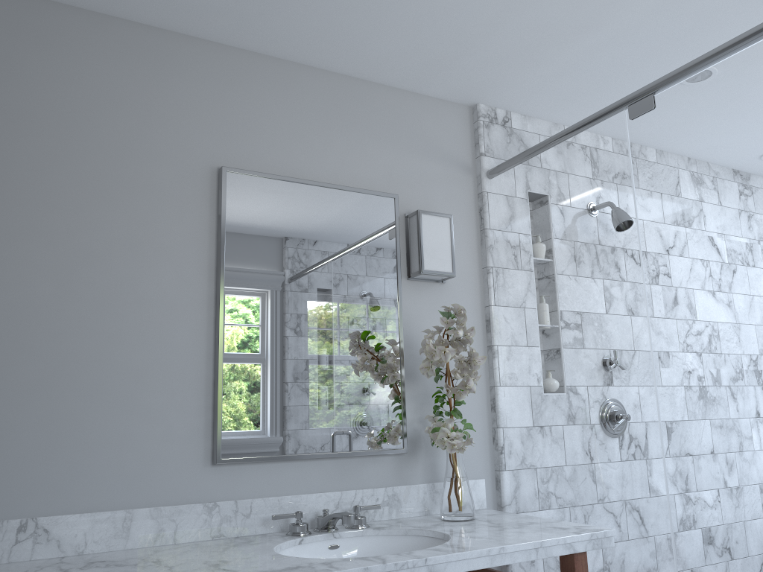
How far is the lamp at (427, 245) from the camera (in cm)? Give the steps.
Edges: (429, 211), (431, 281)
True span ≈ 27.2 cm
Span in pixels = √((431 - 429)² + (281 - 211)²) = 70 px
Focal length ≈ 660 px
Distance from the camera = focal length · true span / span in pixels = 660 · 27.2 / 70 = 256.5 cm
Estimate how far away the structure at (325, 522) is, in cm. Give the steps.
Edges: (271, 518), (380, 508)
True span ≈ 34.9 cm
Span in pixels = √((380 - 271)² + (518 - 508)²) = 109 px
Distance from the camera = focal length · true span / span in pixels = 660 · 34.9 / 109 = 211.3 cm
